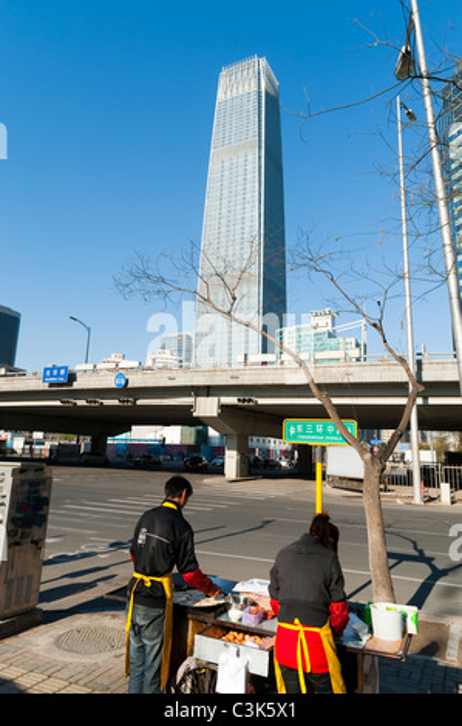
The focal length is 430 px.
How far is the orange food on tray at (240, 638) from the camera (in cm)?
340.6
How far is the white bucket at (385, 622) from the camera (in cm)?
322.7
